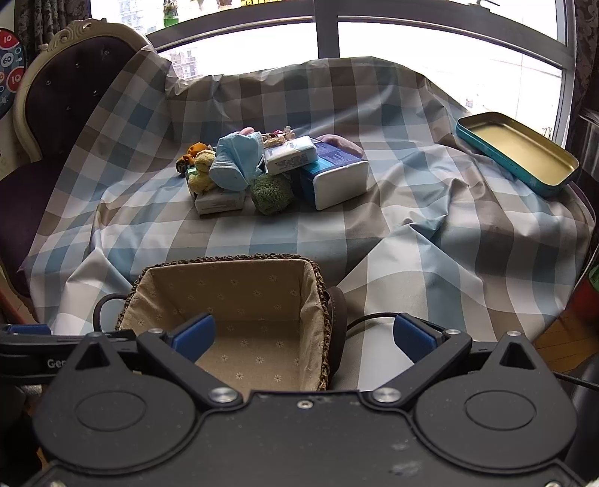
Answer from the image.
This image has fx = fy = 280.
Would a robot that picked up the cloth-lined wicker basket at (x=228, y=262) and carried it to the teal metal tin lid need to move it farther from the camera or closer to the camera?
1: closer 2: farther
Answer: 2
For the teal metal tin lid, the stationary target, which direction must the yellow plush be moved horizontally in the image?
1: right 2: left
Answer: 1
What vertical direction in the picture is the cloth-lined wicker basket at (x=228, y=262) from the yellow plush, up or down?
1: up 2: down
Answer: 2
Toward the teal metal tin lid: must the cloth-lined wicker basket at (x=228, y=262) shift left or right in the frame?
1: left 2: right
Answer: 2
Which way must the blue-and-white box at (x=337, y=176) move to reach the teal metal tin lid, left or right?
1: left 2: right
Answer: 2
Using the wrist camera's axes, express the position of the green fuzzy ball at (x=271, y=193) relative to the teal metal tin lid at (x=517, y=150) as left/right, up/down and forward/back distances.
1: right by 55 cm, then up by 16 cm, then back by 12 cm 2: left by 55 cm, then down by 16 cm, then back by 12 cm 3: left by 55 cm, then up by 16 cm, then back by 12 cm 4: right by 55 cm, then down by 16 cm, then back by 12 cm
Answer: 2
